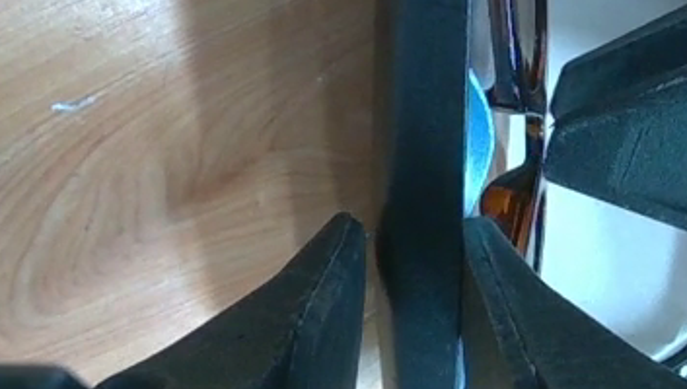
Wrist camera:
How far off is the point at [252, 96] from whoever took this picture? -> Approx. 0.159 m
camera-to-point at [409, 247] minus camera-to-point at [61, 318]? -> Approx. -0.021 m
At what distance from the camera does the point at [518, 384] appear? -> Approx. 0.073 m
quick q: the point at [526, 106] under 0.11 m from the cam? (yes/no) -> No
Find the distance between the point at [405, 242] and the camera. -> Approx. 0.132 m
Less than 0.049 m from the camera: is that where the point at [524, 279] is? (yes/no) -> No
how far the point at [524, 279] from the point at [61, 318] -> Approx. 0.086 m
